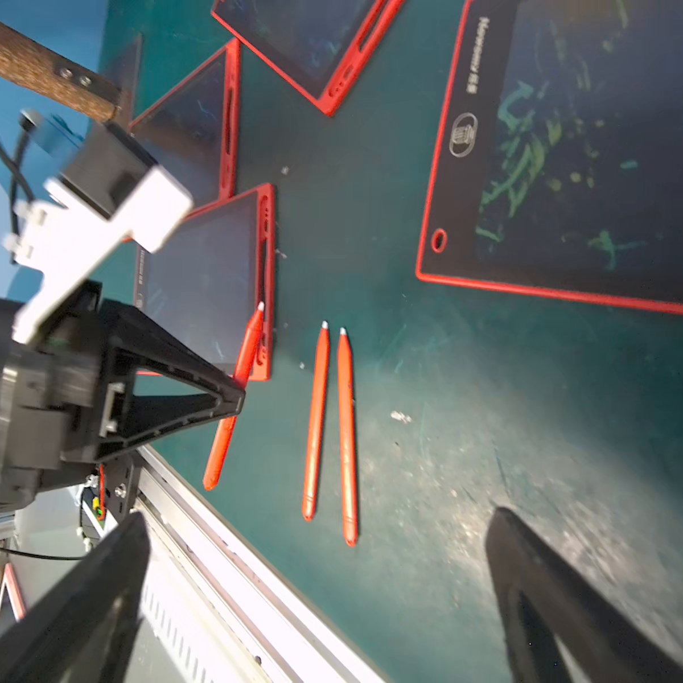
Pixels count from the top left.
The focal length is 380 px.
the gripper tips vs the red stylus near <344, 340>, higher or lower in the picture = Lower
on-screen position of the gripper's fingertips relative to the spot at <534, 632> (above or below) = Above
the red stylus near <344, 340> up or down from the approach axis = Down
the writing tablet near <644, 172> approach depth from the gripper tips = 100 mm
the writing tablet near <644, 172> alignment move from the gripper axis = 133 mm right, then 68 mm up
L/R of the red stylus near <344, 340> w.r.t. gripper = Right
